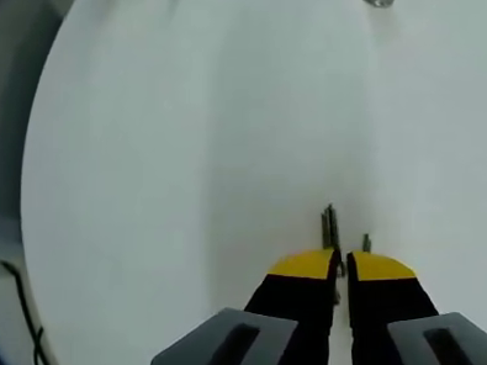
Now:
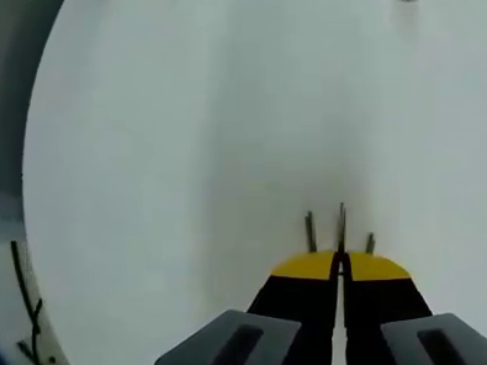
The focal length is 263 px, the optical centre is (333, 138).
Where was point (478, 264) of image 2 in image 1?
[485, 256]
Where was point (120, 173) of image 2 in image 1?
[116, 189]
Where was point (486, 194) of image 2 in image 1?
[482, 183]
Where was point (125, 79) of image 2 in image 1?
[119, 100]
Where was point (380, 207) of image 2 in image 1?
[374, 205]
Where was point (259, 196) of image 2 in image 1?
[252, 202]
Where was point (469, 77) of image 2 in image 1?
[450, 71]
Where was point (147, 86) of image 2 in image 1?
[140, 105]
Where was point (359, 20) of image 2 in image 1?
[337, 29]
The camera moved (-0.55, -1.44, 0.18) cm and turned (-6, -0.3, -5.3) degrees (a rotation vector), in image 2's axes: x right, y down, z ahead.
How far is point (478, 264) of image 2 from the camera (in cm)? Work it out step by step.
In image 1: (485, 256)
Lens distortion: too large to triangulate
Depth by eye: about 14.0 cm
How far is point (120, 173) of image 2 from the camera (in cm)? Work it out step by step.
In image 1: (116, 189)
Lens distortion: too large to triangulate
Depth by eye: about 11.9 cm
